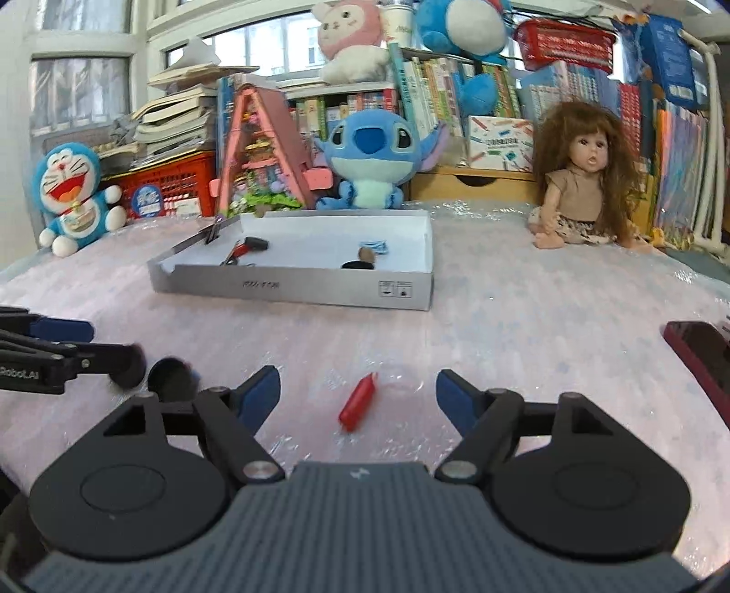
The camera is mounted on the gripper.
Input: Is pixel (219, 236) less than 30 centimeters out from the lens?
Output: No.
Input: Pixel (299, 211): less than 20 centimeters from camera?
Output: No.
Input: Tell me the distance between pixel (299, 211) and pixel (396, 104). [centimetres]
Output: Approximately 25.7 centimeters.
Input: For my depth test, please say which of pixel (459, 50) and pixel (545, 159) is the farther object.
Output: Pixel (459, 50).
